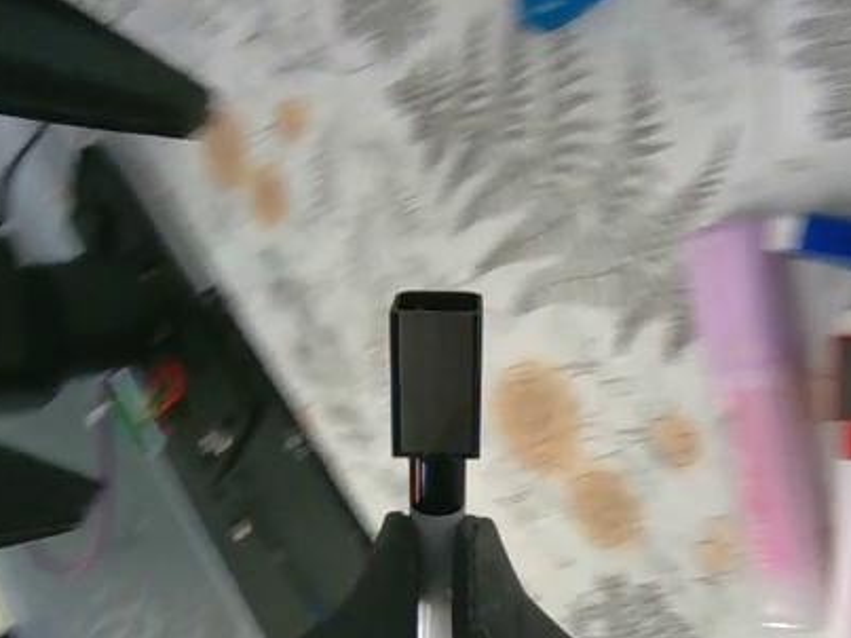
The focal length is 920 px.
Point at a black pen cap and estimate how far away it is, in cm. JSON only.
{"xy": [438, 317], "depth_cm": 13.1}
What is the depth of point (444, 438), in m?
0.14
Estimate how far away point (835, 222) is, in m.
0.23
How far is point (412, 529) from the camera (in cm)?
12.9
